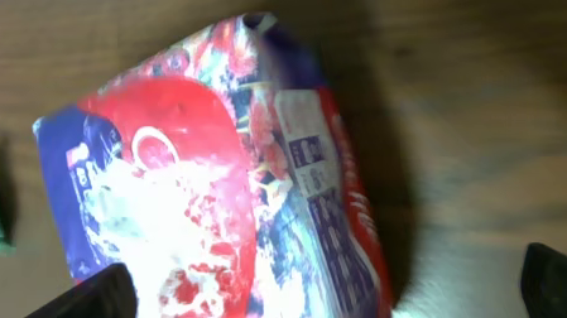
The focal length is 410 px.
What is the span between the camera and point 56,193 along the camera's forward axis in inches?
6.91

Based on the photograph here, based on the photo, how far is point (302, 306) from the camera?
127 mm

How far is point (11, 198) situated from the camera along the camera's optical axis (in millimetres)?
285

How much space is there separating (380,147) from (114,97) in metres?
0.104

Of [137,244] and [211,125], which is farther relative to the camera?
[137,244]

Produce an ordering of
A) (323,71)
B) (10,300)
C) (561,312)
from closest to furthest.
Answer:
(561,312)
(323,71)
(10,300)

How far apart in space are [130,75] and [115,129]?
21 millimetres

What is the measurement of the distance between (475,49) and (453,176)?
4.8 centimetres

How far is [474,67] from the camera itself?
14.5 cm

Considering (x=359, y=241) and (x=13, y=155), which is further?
(x=13, y=155)

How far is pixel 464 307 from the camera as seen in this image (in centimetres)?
15.8

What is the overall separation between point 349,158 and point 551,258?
84 mm

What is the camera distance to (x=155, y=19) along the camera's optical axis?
0.210m

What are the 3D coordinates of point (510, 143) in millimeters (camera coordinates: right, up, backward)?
(83, 6, -142)

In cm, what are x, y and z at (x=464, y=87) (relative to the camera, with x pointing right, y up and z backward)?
(6.8, 2.7, -14.7)

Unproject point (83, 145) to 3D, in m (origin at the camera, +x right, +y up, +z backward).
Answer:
(-0.076, 0.005, -0.162)

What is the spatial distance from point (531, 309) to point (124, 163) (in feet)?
0.438

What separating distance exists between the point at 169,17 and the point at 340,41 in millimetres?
91

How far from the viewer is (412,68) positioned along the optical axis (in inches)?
6.10

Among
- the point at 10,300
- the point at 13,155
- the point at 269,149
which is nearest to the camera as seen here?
the point at 269,149

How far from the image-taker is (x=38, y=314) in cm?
7.7

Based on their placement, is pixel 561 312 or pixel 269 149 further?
pixel 269 149

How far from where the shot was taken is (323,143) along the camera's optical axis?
14.4 centimetres
